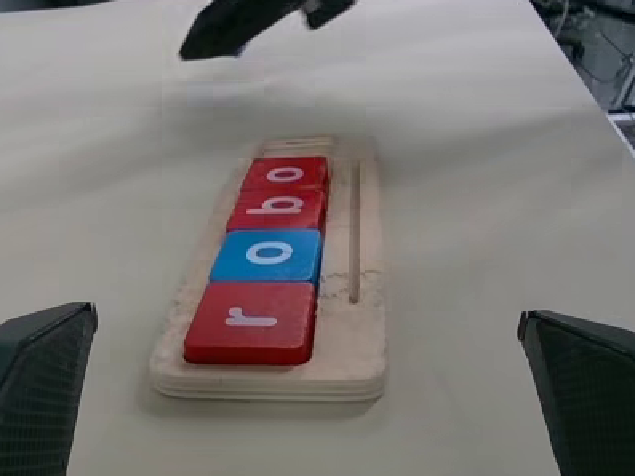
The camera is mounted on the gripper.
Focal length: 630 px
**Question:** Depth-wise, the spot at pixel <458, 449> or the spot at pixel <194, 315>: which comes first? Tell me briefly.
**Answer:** Closer: the spot at pixel <458, 449>

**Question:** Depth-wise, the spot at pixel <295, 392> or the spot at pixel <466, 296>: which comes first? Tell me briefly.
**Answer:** Closer: the spot at pixel <295, 392>

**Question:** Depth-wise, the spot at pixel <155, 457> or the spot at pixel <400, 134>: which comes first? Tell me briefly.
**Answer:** Closer: the spot at pixel <155, 457>

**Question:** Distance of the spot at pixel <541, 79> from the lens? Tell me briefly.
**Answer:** Maybe 375mm.

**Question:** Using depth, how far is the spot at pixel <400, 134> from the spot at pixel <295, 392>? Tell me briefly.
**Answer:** Roughly 181mm in a straight line.

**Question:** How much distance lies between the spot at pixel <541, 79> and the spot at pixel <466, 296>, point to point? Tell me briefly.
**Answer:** 223mm or so.

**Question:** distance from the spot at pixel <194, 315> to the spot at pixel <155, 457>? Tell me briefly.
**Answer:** Estimated: 47mm.

